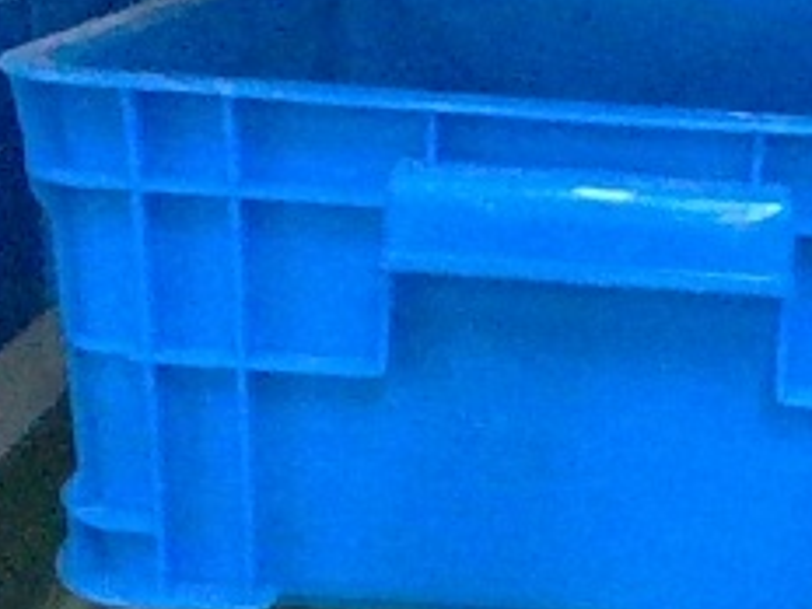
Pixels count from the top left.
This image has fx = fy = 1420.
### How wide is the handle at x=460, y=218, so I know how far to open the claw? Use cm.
about 2.7 centimetres

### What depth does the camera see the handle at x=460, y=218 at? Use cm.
about 33.6 centimetres

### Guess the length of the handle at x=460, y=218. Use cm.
about 9.7 centimetres

